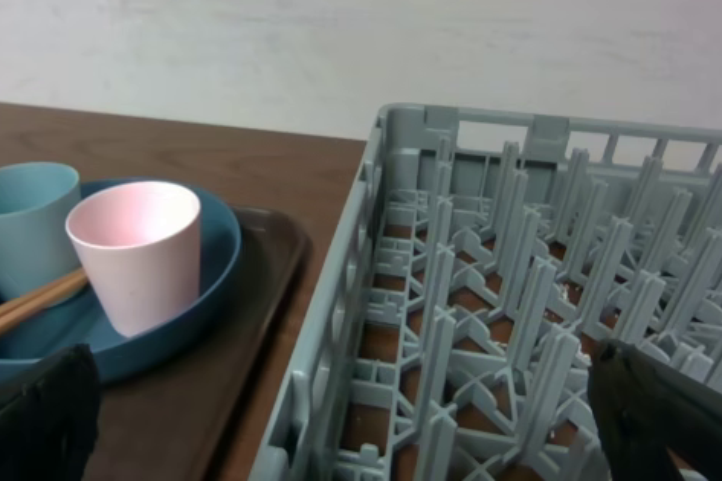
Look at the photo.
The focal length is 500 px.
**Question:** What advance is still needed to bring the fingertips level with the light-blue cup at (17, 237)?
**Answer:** Close to 7.3 inches.

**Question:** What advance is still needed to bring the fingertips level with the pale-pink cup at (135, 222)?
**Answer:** Close to 8.6 inches.

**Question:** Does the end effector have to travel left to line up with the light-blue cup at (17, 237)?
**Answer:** Yes.

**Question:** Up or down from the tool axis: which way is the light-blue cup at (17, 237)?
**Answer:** It's down.

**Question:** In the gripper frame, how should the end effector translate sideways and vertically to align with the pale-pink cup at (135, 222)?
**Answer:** It's 5.2 inches to the left and 2.9 inches down in the gripper's frame.

